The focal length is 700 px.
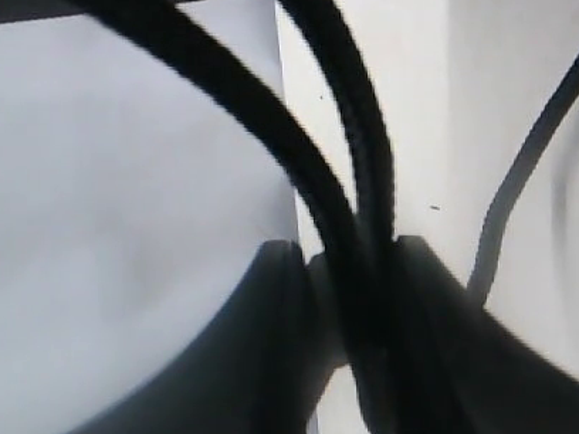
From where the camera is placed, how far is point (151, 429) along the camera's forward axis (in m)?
0.067

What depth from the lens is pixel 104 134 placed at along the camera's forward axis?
366mm

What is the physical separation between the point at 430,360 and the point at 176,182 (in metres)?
0.323

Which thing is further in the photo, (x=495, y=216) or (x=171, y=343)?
(x=171, y=343)

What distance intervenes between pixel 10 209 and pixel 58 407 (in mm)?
106

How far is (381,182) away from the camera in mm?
108

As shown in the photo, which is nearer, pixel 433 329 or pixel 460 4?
pixel 433 329

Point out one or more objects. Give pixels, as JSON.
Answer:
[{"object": "black cord", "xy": [368, 134]}]

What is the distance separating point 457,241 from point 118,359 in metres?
0.198

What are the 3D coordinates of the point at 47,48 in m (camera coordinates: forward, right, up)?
(0.344, -0.117, 0.082)

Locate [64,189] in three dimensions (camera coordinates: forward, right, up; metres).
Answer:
(0.363, -0.112, 0.015)

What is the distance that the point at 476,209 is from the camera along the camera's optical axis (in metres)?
0.285

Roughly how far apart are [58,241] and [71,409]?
0.088 meters

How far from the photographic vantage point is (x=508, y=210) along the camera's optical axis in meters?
0.266

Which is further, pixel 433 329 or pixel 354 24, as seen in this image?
pixel 354 24

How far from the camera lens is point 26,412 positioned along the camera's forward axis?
0.374 metres

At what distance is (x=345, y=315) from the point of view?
0.381ft

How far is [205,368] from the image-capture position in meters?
0.079
